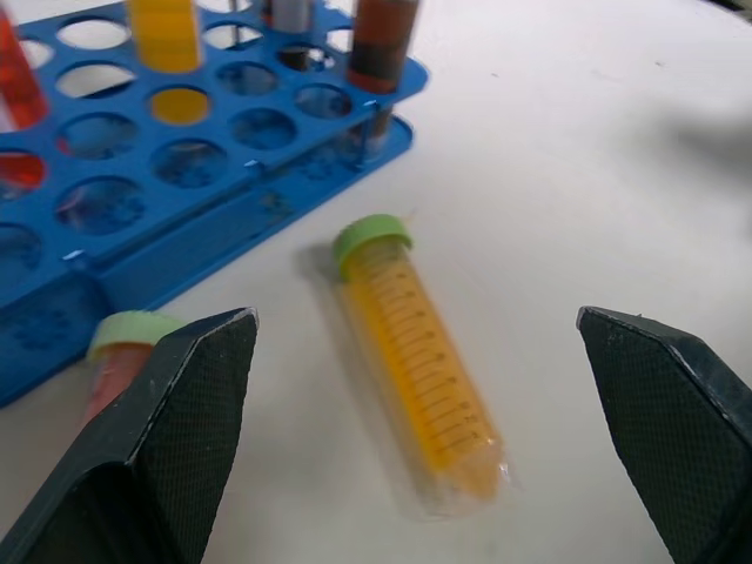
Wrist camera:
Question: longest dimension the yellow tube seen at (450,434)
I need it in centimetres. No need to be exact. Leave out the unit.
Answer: 12

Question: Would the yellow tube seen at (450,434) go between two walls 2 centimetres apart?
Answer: No

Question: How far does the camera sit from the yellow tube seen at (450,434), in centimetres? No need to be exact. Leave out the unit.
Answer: 16

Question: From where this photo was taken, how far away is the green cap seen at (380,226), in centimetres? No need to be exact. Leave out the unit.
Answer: 20

